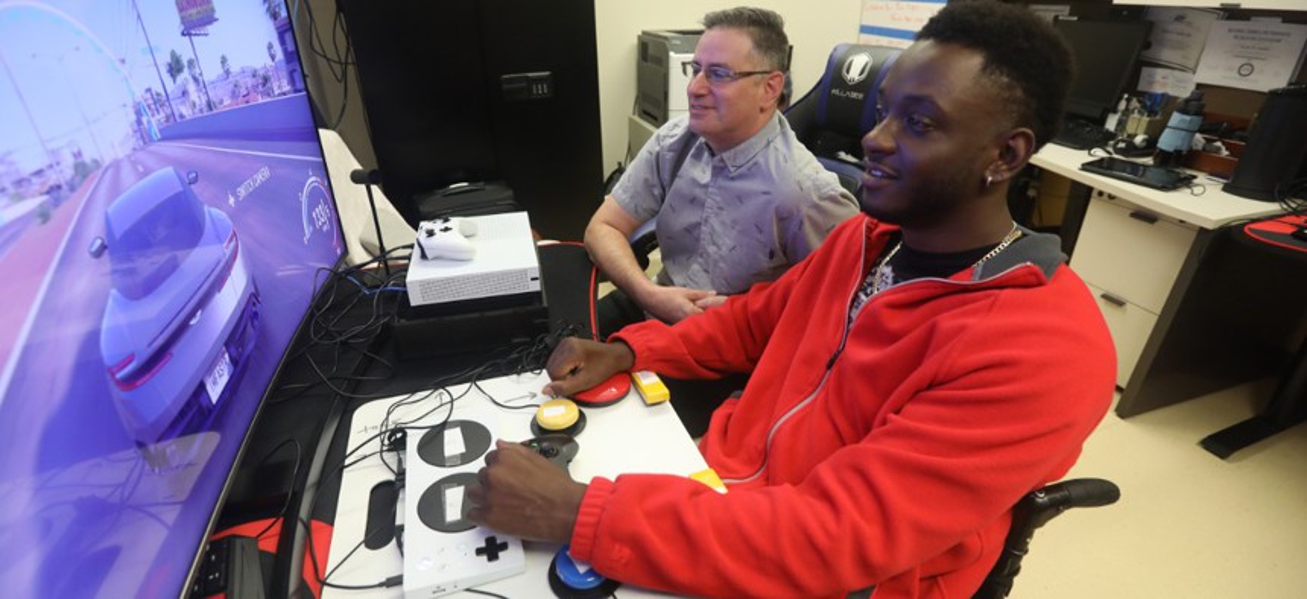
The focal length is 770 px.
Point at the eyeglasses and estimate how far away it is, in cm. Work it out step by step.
Pixel: (716, 73)
Opposite edges: (681, 69), (772, 72)
Size in the image = √((772 − 681)² + (72 − 69)²) = 91 px
Physical size ≈ 15.3 cm
Depth = focal length × physical size / size in the image = 770 × 15.3 / 91 = 129.5 cm
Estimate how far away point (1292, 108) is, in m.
1.526
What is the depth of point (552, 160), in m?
2.127
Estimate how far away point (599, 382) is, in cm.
91.8
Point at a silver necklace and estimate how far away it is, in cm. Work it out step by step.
Pixel: (888, 274)
Opposite edges: (871, 277), (1020, 236)
Size in the image = √((1020 − 871)² + (277 − 236)²) = 155 px
Physical size ≈ 18.5 cm
Depth = focal length × physical size / size in the image = 770 × 18.5 / 155 = 91.9 cm
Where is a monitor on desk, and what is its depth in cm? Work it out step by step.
Pixel: (1101, 63)
Opposite edges: (1085, 119), (1113, 22)
Size in the image = √((1113 − 1085)² + (119 − 22)²) = 101 px
Physical size ≈ 26.4 cm
Depth = focal length × physical size / size in the image = 770 × 26.4 / 101 = 201.3 cm
